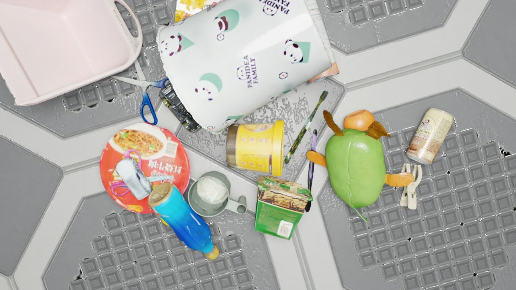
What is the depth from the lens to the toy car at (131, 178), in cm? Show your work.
Opposite edges: (120, 160), (147, 196)
Physical size across the view ≈ 9.1 cm
Size in the image = √((147 − 120)² + (196 − 160)²) = 45 px
Focal length ≈ 370 px
Depth = focal length × physical size ÷ size in the image = 370 × 9.1 ÷ 45 = 74.8 cm
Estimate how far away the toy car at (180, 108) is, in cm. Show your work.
Opposite edges: (163, 87), (194, 132)
Physical size across the view ≈ 11.8 cm
Size in the image = √((194 − 163)² + (132 − 87)²) = 55 px
Depth = focal length × physical size ÷ size in the image = 370 × 11.8 ÷ 55 = 79.4 cm
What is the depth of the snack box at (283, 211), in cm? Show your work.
Opposite edges: (257, 184), (312, 200)
Physical size across the view ≈ 12.3 cm
Size in the image = √((312 − 257)² + (200 − 184)²) = 57 px
Depth = focal length × physical size ÷ size in the image = 370 × 12.3 ÷ 57 = 79.8 cm
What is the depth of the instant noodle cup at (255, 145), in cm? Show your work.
Opposite edges: (225, 148), (283, 148)
Physical size across the view ≈ 12.2 cm
Size in the image = 283 − 225 = 58 px
Depth = focal length × physical size ÷ size in the image = 370 × 12.2 ÷ 58 = 77.8 cm
